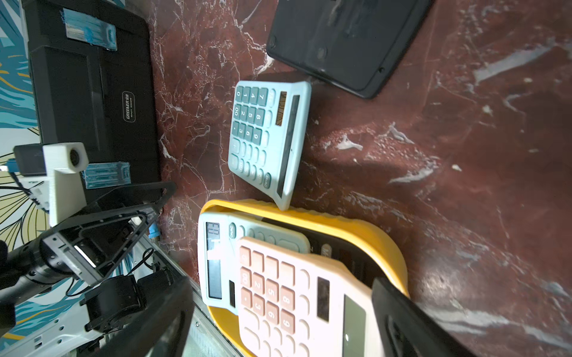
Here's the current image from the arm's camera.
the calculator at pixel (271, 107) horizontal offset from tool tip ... 13 millimeters left
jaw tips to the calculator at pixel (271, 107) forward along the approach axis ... 172 millimeters
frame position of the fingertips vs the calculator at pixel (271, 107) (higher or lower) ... lower
